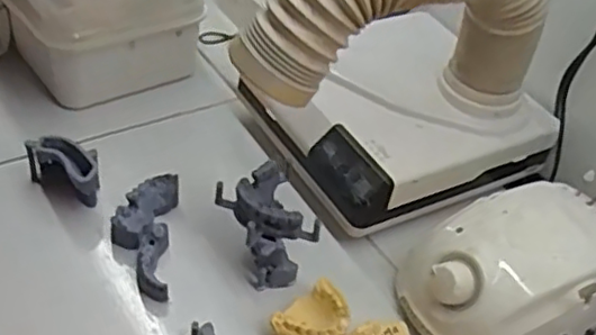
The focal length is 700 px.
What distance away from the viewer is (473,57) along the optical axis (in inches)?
22.19

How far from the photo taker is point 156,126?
63.4 centimetres

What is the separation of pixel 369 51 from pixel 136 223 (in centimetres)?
29.5

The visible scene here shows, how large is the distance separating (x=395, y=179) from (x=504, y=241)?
89 mm

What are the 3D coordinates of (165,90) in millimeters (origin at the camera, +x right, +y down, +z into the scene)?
(-127, -73, 672)

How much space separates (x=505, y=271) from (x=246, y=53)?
0.725 ft

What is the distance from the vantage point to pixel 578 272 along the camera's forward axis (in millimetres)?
469

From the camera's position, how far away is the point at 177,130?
64.3cm

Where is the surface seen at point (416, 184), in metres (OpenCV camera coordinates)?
(0.089, 0.014, 0.534)

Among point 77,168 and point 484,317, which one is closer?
point 484,317

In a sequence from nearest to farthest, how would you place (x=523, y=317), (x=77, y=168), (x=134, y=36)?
(x=523, y=317), (x=77, y=168), (x=134, y=36)

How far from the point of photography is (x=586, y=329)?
19.51 inches

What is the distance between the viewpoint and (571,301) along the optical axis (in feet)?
1.531

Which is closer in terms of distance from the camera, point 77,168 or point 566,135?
point 77,168

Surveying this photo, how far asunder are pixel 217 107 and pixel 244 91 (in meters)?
0.035

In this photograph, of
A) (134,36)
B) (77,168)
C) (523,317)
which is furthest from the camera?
(134,36)

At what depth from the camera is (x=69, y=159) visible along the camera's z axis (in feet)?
1.730

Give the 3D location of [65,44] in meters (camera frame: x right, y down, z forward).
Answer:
(-0.185, -0.097, 0.557)

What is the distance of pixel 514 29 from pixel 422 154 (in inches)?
4.36

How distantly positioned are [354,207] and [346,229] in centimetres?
2.7

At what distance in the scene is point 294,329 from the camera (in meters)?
0.463

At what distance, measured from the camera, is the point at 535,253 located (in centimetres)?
47.5
